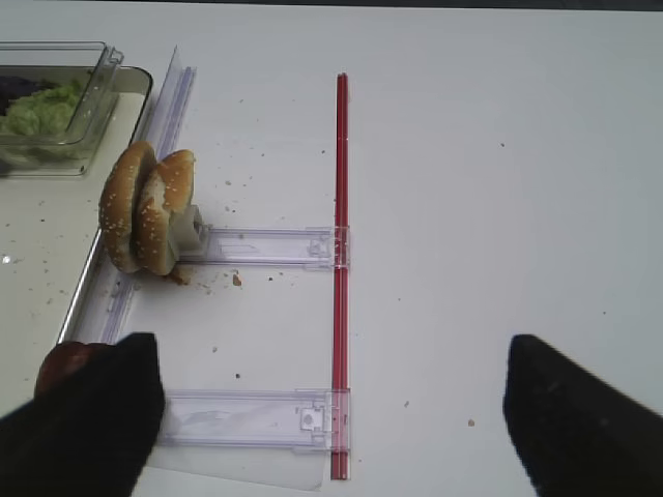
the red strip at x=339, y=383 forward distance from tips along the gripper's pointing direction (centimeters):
18.3
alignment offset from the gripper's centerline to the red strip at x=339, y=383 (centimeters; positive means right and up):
(0.5, -14.8)
